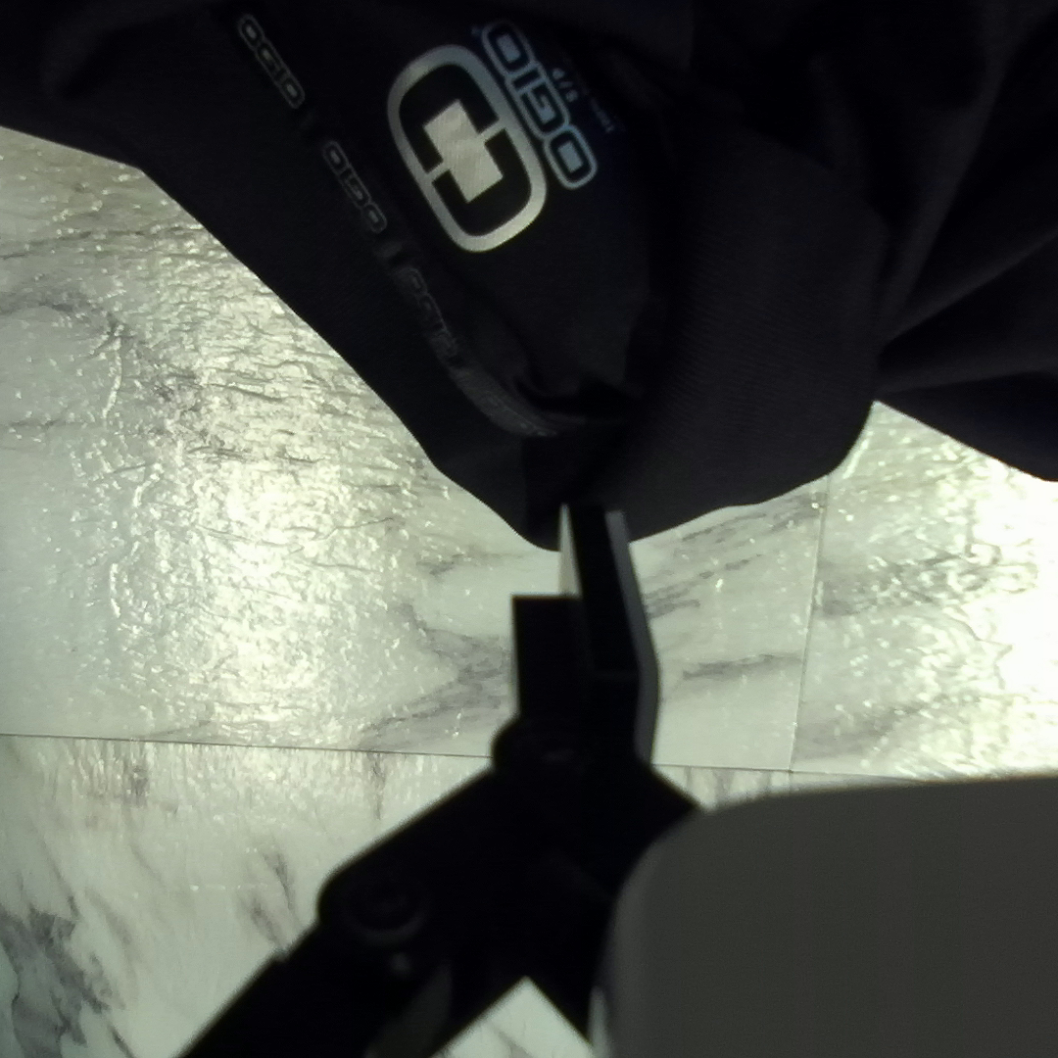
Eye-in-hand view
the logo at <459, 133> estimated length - 1.5 inches
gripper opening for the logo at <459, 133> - 1.0 inches
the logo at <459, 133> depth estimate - 8.2 inches
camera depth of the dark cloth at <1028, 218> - 8.5 inches
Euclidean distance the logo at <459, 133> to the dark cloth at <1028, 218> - 4.6 inches
